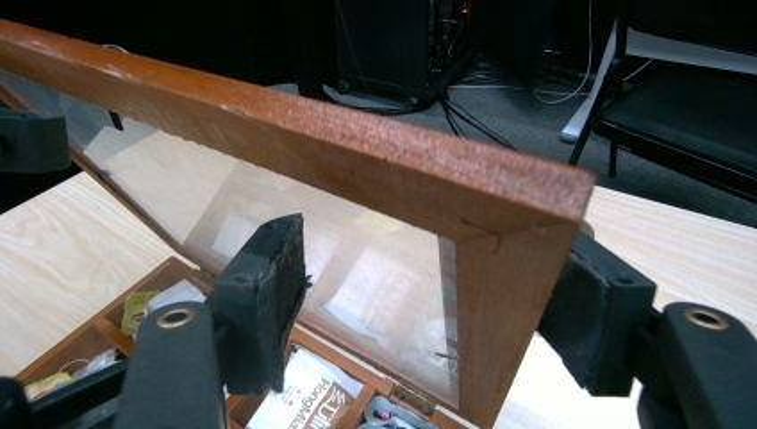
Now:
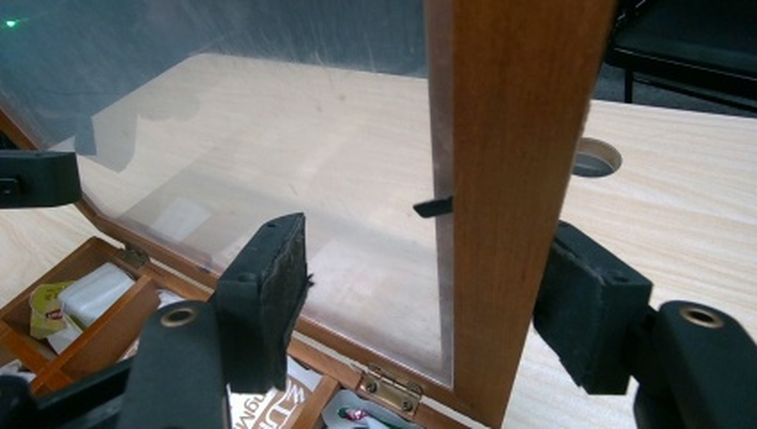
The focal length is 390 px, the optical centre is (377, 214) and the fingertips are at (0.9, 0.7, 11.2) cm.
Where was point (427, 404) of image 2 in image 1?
[440, 411]
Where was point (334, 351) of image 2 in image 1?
[373, 367]
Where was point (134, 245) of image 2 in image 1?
[206, 267]
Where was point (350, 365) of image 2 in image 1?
[385, 379]
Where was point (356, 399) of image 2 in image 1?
[387, 403]
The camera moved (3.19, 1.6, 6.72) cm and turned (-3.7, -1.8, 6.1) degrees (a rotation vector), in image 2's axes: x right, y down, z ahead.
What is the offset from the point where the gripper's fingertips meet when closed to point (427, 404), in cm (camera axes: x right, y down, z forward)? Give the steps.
Same point in image 1: (440, 411)
Lens distortion: small
Without the rotation = (440, 411) rotated by (3.7, 1.8, -6.1) degrees = (469, 373)
Shift in x = 469 - 427 = 42 px
Pixels from centre = 469 - 377 = 92 px
Depth = (focal length * move right - pixels from centre * move ahead) / shift = (390 * 3.19 - 92 * 6.72) / 42 = (1244.1 - 618.24) / 42 = 625.86 / 42 = 14.9 cm
Right of the camera = (x - centre x) * depth / focal length = (427 - 377) * 14.9 / 390 = 1.9 cm
Down from the camera = (y - centre y) * depth / focal length = (404 - 214) * 14.9 / 390 = 7.3 cm
Offset = (right, down, depth) - fingertips = (1.9, 7.3, 14.9) - (0.9, 0.7, 11.2) = (1.0, 6.6, 3.7) cm
Between the fingers? no
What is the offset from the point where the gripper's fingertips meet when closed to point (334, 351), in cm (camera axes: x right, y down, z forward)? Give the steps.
Same point in image 1: (373, 367)
Lens distortion: small
Without the rotation = (373, 367) rotated by (3.7, 1.8, -6.1) degrees = (400, 338)
Shift in x = 400 - 334 = 66 px
Pixels from centre = 400 - 377 = 23 px
Depth = (focal length * move right - pixels from centre * move ahead) / shift = (390 * 3.19 - 23 * 6.72) / 66 = (1244.1 - 154.56) / 66 = 1089.54 / 66 = 16.5 cm
Right of the camera = (x - centre x) * depth / focal length = (334 - 377) * 16.5 / 390 = -1.8 cm
Down from the camera = (y - centre y) * depth / focal length = (351 - 214) * 16.5 / 390 = 5.8 cm
Offset = (right, down, depth) - fingertips = (-1.8, 5.8, 16.5) - (0.9, 0.7, 11.2) = (-2.7, 5.1, 5.3) cm
Between the fingers? no
